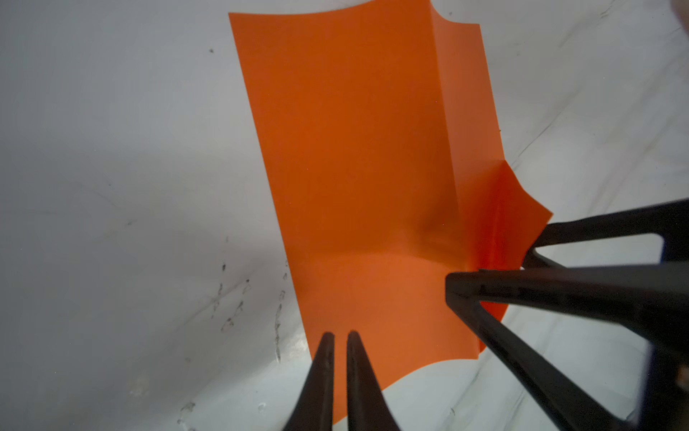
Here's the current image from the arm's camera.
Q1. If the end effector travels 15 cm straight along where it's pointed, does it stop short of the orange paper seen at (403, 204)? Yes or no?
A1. No

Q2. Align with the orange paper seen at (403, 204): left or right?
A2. right

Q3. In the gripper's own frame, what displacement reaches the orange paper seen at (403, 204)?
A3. Right 4.0 cm, up 2.5 cm, forward 7.1 cm

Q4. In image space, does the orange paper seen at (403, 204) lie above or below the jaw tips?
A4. Above

